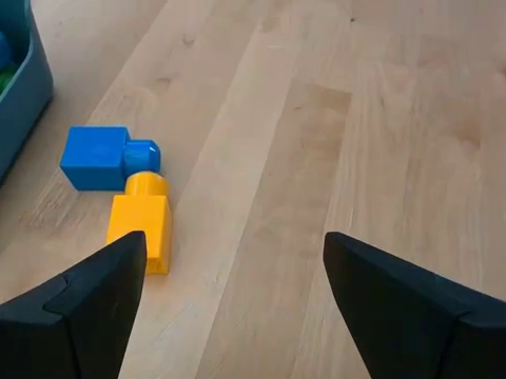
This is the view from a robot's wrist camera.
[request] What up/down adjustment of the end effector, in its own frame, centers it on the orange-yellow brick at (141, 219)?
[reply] Go 2.4 centimeters down.
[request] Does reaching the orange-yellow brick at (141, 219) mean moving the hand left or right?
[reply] Left, judging by the image.
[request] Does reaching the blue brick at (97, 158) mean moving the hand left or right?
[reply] Left, judging by the image.
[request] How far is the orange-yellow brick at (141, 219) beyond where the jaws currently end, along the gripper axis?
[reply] That'd be 7.8 centimeters.
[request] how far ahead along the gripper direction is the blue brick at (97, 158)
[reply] I'd say 11.0 centimeters.
